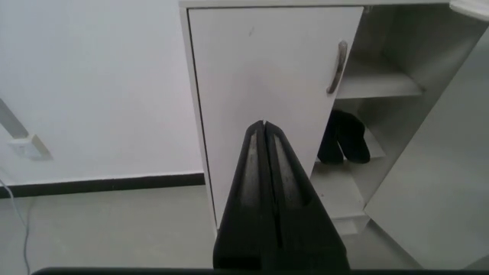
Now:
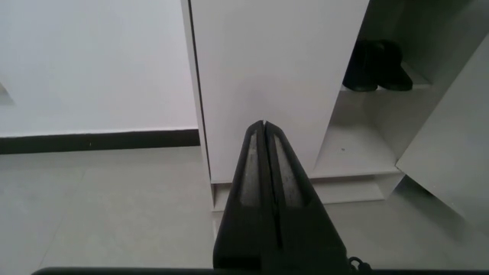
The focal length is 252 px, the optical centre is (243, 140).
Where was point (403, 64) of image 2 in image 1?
[365, 135]
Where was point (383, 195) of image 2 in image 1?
[357, 232]
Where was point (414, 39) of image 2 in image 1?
[375, 115]
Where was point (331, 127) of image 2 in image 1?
[313, 174]
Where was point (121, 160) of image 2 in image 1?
[140, 200]
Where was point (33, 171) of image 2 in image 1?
[67, 211]
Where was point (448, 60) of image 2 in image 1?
[396, 142]
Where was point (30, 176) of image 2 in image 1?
[65, 216]
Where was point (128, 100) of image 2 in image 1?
[146, 154]
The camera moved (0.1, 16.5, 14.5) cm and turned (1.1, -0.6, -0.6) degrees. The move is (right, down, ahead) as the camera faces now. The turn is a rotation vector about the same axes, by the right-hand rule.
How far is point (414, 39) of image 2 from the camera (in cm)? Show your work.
Same point in image 1: (375, 115)
Lens distortion: small
Without the rotation = (375, 115) rotated by (-1.1, 0.6, 0.6) degrees = (378, 121)
Disparity in y = 121 − 39 = 82 px
Pixels from centre = 121 − 140 = -19 px
Depth = (focal length × move down − pixels from centre × move ahead) / disparity = (252 × 16.5 − (-19) × 14.5) / 82 = (4158 − (-275.5)) / 82 = 4433.5 / 82 = 54.1 cm
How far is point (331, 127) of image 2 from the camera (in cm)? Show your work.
Same point in image 1: (313, 174)
Lens distortion: small
Without the rotation = (313, 174) rotated by (-1.1, 0.6, 0.6) degrees = (316, 180)
Disparity in y = 180 − 127 = 53 px
Pixels from centre = 180 − 140 = 40 px
Depth = (focal length × move down − pixels from centre × move ahead) / disparity = (252 × 16.5 − 40 × 14.5) / 53 = (4158 − 580) / 53 = 3578 / 53 = 67.5 cm
